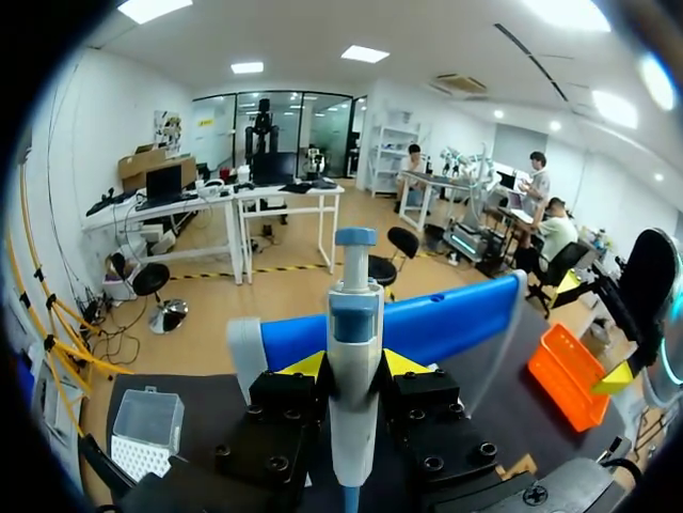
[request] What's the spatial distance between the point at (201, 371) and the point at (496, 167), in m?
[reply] approx. 6.838 m
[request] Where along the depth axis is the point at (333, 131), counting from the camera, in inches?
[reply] approx. 196.6 in
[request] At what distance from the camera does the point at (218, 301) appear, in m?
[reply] approx. 1.517 m
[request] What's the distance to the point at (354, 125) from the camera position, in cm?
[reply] approx. 498.2 cm
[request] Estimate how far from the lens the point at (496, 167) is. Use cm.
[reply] approx. 471.4 cm
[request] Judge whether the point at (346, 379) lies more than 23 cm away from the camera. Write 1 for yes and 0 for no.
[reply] 0
